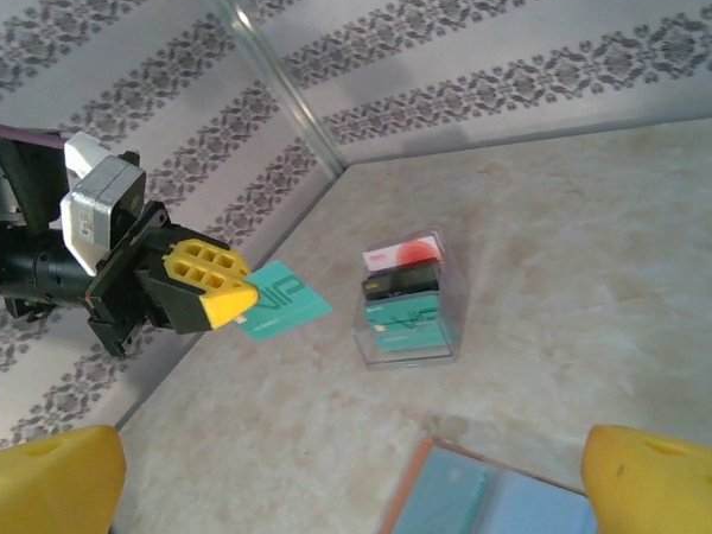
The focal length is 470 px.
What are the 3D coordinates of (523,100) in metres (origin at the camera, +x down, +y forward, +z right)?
(-0.232, 0.652, 0.234)

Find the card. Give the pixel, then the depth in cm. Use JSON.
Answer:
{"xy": [286, 302], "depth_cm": 32.2}

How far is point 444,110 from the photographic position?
2.461 feet

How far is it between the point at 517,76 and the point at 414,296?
365mm

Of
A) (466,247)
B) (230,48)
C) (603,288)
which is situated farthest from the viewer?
(230,48)

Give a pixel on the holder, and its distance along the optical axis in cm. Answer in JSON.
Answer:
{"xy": [493, 512], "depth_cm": 32.8}

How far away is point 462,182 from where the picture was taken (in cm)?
68.5

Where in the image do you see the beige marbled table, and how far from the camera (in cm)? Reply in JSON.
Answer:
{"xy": [590, 245], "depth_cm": 46.6}

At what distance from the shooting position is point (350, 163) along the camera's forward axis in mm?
999

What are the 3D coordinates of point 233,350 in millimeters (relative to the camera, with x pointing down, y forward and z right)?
(126, 700, -185)

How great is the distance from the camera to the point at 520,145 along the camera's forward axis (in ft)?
2.187

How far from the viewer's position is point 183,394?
27.14 inches

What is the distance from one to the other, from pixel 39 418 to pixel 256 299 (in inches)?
23.52

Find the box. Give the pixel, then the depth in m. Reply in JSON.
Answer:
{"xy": [408, 302], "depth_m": 0.470}

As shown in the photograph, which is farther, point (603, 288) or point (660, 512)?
point (603, 288)

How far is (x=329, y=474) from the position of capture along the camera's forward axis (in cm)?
44.0

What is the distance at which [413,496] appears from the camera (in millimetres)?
369

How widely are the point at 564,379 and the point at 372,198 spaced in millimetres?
498

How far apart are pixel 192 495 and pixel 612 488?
0.540 metres

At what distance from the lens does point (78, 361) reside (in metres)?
0.728

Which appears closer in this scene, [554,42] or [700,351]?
[700,351]
